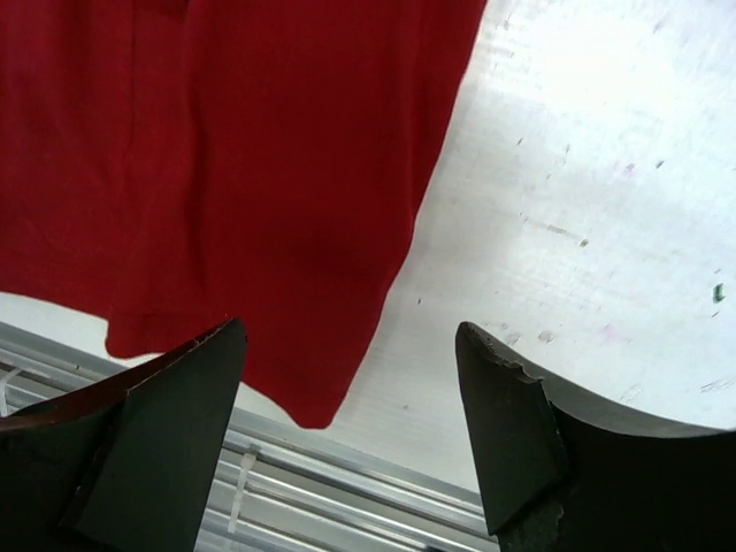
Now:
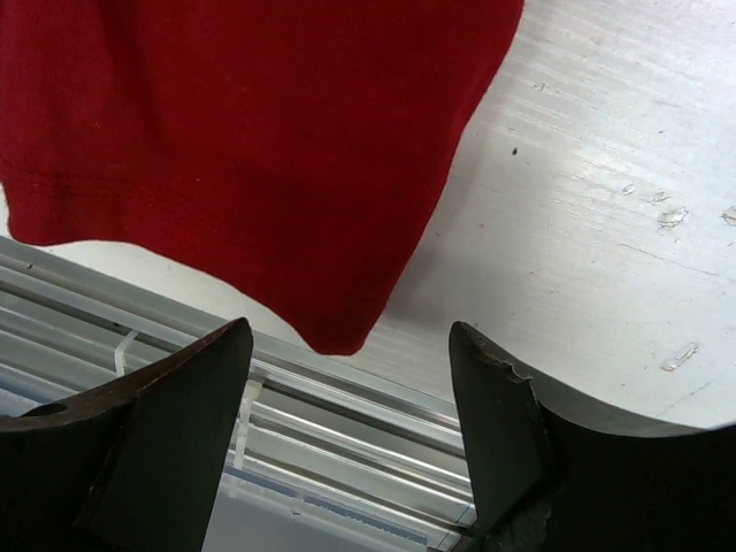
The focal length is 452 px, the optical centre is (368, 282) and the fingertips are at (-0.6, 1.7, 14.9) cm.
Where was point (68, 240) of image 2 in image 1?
[139, 354]
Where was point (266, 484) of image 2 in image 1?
[254, 545]
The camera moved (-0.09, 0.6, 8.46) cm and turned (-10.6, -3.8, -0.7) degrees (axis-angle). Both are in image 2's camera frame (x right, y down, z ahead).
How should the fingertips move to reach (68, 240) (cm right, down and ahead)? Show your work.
Same point in image 1: (139, 354)
Lens distortion: small
Without the rotation = (139, 354) rotated by (10.6, 3.8, 0.7) degrees = (178, 266)
Shift in x = 178 - 68 = 110 px
Pixels from centre = 178 - 368 = -190 px
Depth = (focal length * move right - pixels from centre * move ahead) / shift = (452 * (-0.09) - (-190) * 8.46) / 110 = (-40.68 - (-1607.4)) / 110 = 1566.72 / 110 = 14.2 cm
Right of the camera = (x - centre x) * depth / focal length = (68 - 368) * 14.2 / 452 = -9.4 cm
Down from the camera = (y - centre y) * depth / focal length = (240 - 282) * 14.2 / 452 = -1.3 cm
From the fingertips = (right, down, depth) - fingertips = (-9.4, -1.3, 14.2) - (-0.6, 1.7, 14.9) = (-8.8, -3.0, -0.7) cm
Is that point where the fingertips would close? no
